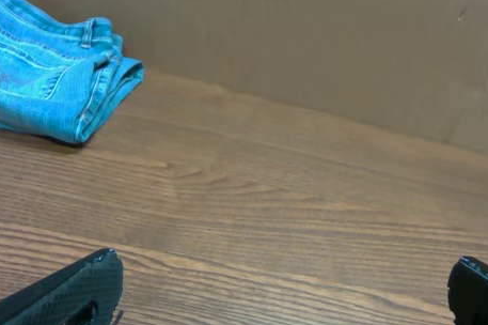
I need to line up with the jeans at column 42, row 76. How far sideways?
left: 279 mm
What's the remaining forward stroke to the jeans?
313 mm
